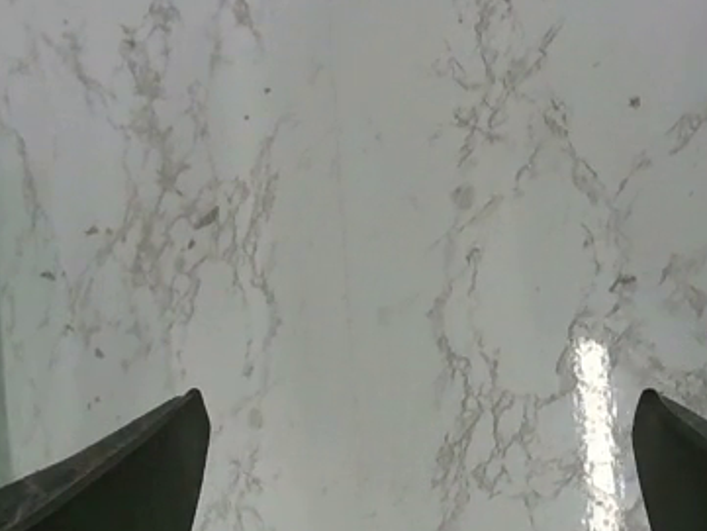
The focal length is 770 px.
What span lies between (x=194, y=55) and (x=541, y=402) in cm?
33.1

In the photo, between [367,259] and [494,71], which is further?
[367,259]

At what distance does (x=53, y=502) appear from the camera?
0.095 metres

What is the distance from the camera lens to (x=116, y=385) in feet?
1.865

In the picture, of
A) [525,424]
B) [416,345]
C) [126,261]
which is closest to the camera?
[525,424]

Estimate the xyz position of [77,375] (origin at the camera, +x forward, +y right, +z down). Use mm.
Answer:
(598, -208, 84)

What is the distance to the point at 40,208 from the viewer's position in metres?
0.640

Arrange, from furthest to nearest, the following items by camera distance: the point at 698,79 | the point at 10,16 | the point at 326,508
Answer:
the point at 10,16
the point at 326,508
the point at 698,79

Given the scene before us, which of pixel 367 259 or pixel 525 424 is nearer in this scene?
pixel 525 424

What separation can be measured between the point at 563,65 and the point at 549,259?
0.306 ft

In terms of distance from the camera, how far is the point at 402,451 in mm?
409

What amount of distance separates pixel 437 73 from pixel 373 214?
3.29 inches

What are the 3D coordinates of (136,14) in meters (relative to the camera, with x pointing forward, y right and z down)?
(0.573, -0.154, -0.179)

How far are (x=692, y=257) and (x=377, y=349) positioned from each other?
176mm

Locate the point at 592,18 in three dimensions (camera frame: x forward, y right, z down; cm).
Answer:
(35.6, 11.3, -11.6)

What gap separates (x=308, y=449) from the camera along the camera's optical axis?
0.452 m

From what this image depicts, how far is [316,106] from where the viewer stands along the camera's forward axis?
46.1 centimetres

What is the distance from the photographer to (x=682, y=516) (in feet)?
0.385

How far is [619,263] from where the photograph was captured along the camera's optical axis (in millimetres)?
341

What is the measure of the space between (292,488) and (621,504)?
20.3cm

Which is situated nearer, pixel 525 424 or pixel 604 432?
pixel 604 432

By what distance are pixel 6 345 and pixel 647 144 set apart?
1.789 ft

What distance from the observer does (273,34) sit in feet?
1.595
